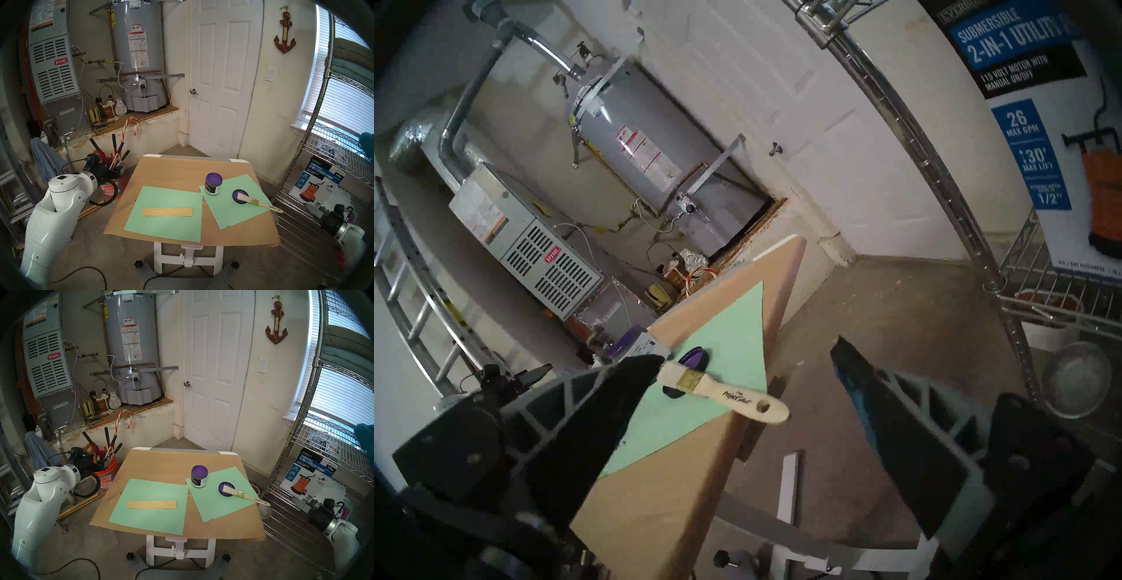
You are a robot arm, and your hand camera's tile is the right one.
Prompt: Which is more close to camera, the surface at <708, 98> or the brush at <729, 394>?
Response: The brush at <729, 394>

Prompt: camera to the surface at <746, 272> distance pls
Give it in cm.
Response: 50.4 centimeters

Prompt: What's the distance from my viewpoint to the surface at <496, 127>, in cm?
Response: 192.3 centimeters

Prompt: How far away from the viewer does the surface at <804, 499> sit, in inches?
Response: 35.2 inches

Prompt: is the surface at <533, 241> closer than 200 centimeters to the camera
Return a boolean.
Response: True

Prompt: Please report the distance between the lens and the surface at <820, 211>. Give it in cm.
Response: 173.7 centimeters

